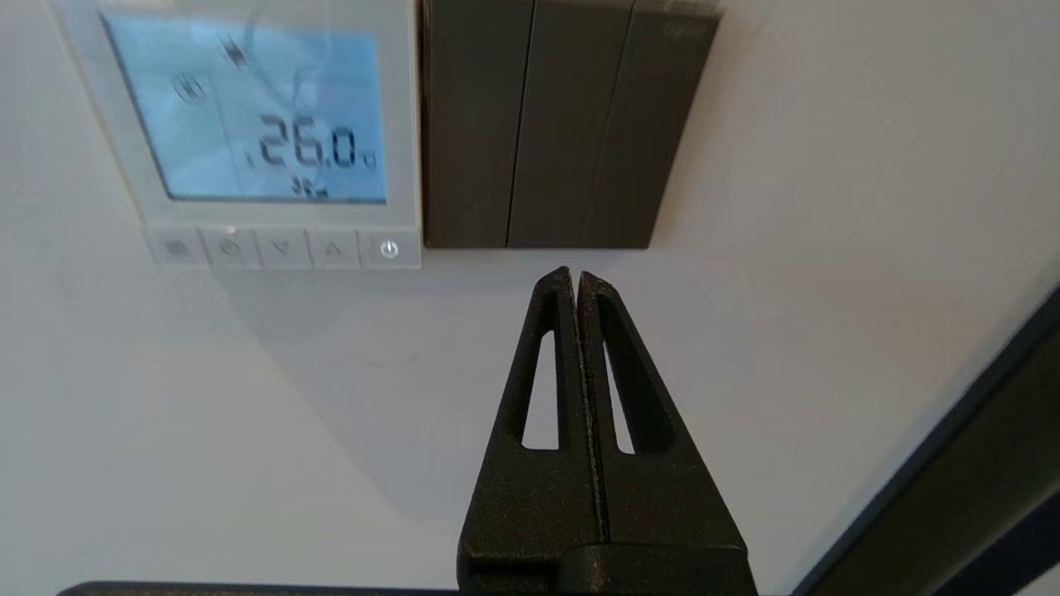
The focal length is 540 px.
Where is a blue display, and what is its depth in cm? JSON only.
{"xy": [255, 96], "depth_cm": 14.4}
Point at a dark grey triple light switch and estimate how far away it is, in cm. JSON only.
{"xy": [561, 77], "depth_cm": 16.0}
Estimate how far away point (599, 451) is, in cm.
8.4
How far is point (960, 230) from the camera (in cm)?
24.0
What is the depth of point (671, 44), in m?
0.159
